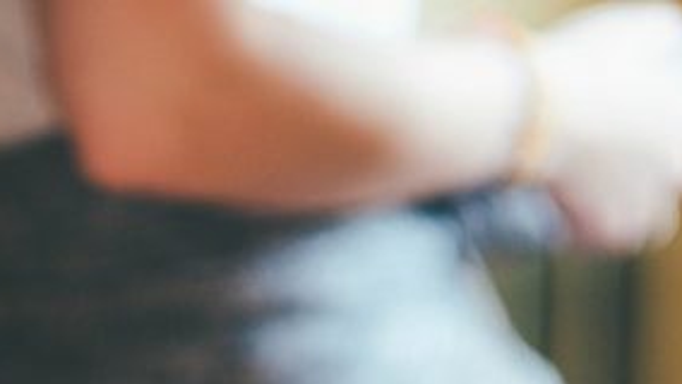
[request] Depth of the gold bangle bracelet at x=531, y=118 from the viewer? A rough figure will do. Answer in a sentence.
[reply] The image puts the gold bangle bracelet at x=531, y=118 at a depth of 1.3 m.
